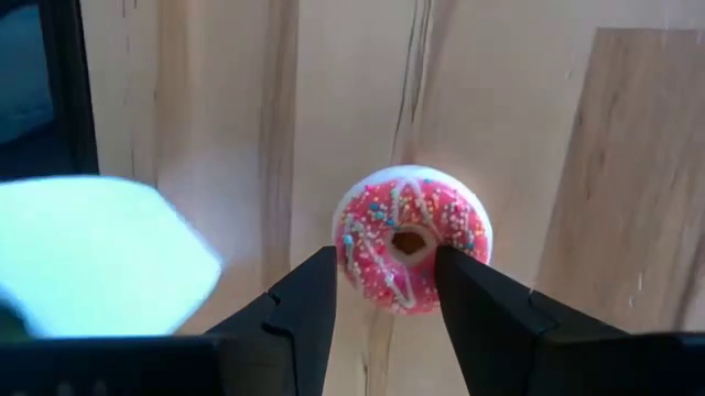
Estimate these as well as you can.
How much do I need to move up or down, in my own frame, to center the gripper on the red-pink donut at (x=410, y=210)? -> Up: 0.017 m
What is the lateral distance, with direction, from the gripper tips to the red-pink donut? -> Right: 0.004 m
